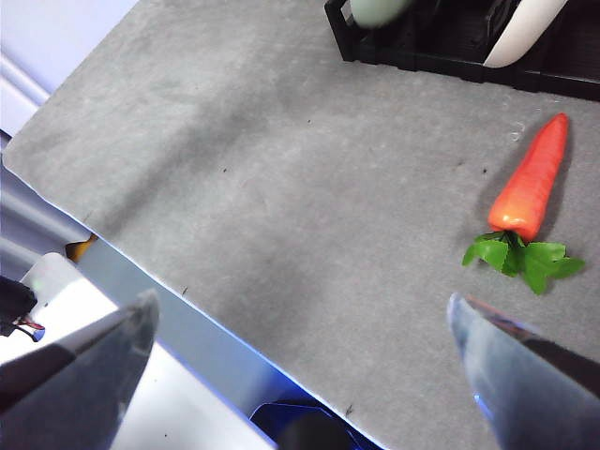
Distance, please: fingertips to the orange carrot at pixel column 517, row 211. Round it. ~26 cm
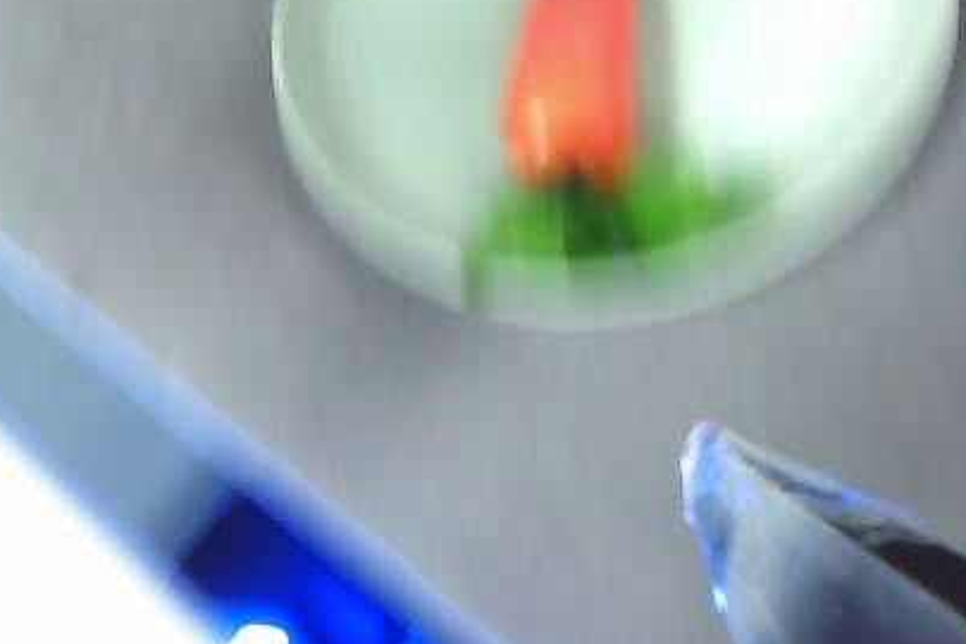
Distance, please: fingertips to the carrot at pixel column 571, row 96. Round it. ~19 cm
